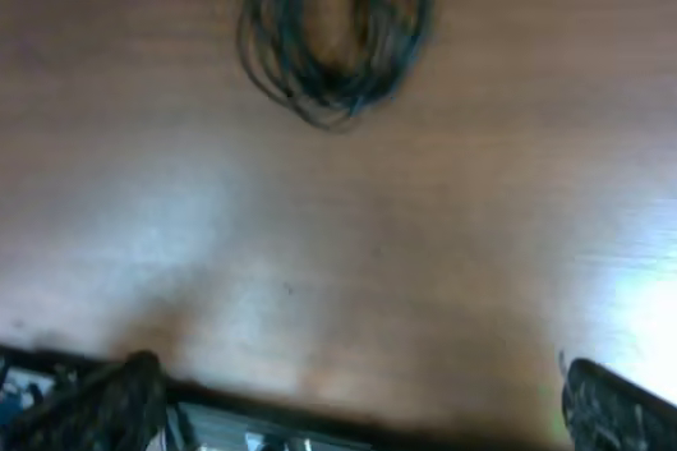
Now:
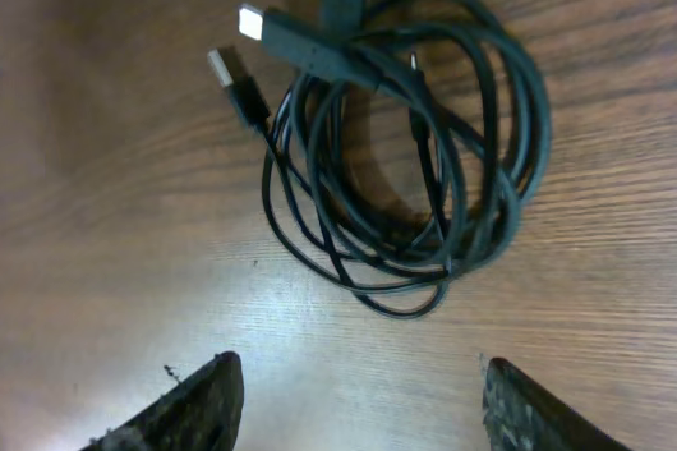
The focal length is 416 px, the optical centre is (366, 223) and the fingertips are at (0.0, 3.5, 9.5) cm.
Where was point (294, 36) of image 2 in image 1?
out of view
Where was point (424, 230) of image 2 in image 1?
[351, 81]
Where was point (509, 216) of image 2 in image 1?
[398, 73]
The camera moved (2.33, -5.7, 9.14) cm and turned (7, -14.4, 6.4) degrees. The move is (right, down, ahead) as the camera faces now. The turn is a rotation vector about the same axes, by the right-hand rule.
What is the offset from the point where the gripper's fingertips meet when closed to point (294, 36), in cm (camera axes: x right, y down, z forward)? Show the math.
Same point in image 1: out of view, so can't triangulate
Depth by eye ≈ 11.0 cm
Right of the camera = (x − centre x) × depth / focal length = (294 − 366) × 11.0 / 416 = -1.9 cm
Down from the camera = (y − centre y) × depth / focal length = (36 − 223) × 11.0 / 416 = -4.9 cm
From the fingertips = (right, down, depth) − fingertips = (-1.9, -4.9, 11.0) − (0.0, 3.5, 9.5) = (-1.9, -8.4, 1.5) cm
If I closed now, would that point be between the fingertips? no
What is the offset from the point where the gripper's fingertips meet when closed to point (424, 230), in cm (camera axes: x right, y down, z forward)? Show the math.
Same point in image 1: (351, 81)
Lens distortion: small
Corrected for the turn = (351, 81) rotated by (-7, 14.4, -6.4) degrees = (443, 131)
Shift in y = 131 − 230 = -99 px
Pixels from centre = 131 − 223 = -92 px
Depth = (focal length × move down − pixels from centre × move ahead) / shift = (416 × (-5.7) − (-92) × 9.14) / (-99) = (-2371.2 − (-840.88)) / (-99) = -1530.32 / (-99) = 15.5 cm
Right of the camera = (x − centre x) × depth / focal length = (424 − 366) × 15.5 / 416 = 2.2 cm
Down from the camera = (y − centre y) × depth / focal length = (230 − 223) × 15.5 / 416 = 0.3 cm
From the fingertips = (right, down, depth) − fingertips = (2.2, 0.3, 15.5) − (0.0, 3.5, 9.5) = (2.2, -3.2, 6.0) cm
If I closed now, would that point be between the fingertips? no
